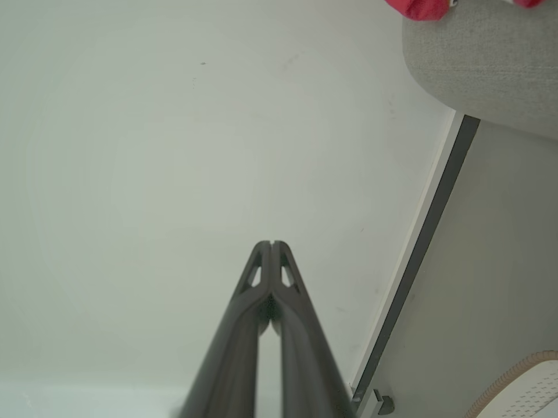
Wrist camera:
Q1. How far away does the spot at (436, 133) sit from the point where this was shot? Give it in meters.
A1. Depth: 0.643 meters.

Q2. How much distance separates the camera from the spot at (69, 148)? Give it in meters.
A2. I'd say 0.594 meters.

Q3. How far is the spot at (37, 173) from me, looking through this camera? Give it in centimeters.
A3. 60.7 centimeters or so.

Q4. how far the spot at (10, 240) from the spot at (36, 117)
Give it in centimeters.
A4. About 32.7 centimeters apart.

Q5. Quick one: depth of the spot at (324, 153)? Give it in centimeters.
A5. Somewhere near 64.2 centimeters.

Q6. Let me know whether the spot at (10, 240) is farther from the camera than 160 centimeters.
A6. no

